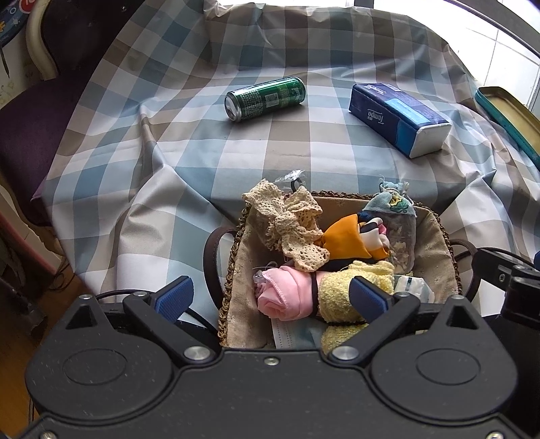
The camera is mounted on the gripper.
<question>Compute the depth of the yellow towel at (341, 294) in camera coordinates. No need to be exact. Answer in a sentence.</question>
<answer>The estimated depth of the yellow towel at (341, 294) from the camera is 19cm.</answer>
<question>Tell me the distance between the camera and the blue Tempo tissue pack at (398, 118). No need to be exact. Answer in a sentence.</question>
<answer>From where the picture was taken, the blue Tempo tissue pack at (398, 118) is about 33cm away.</answer>
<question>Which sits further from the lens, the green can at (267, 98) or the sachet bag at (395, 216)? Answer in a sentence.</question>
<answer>Between the sachet bag at (395, 216) and the green can at (267, 98), the greater distance from the camera belongs to the green can.</answer>
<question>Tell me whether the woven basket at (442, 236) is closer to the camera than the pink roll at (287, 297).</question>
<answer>no</answer>
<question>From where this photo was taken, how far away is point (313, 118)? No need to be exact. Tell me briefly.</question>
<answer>Point (313, 118) has a depth from the camera of 41cm.</answer>
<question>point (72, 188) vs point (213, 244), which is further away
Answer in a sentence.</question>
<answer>Between point (72, 188) and point (213, 244), the one lying at greater depth is point (72, 188).</answer>
